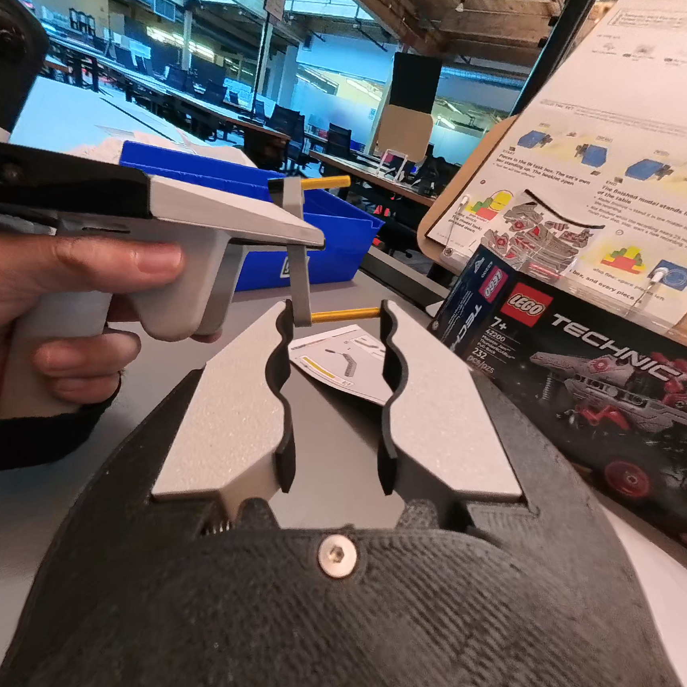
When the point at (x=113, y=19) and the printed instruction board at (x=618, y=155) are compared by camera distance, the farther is the point at (x=113, y=19).
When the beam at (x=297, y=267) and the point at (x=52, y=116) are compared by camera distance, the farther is the point at (x=52, y=116).
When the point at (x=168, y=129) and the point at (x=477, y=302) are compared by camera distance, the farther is the point at (x=168, y=129).
